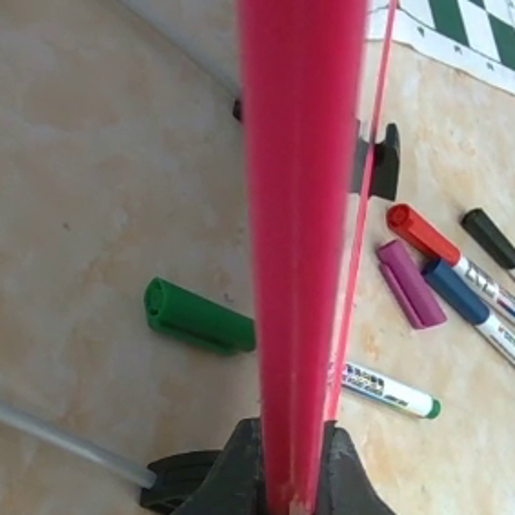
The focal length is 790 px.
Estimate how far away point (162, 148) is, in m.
0.262
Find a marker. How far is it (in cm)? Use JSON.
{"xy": [408, 222], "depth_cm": 34.6}
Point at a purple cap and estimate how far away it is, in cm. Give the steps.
Position in the image: (408, 286)
Edge pixels: (385, 244), (431, 327)
Size in the image = √((431 - 385)² + (327 - 244)²) = 95 px
True size ≈ 4.1 cm
Depth = focal length · true size / size in the image = 790 · 4.1 / 95 = 34.1 cm
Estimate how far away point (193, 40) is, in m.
0.287
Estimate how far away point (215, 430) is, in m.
0.246
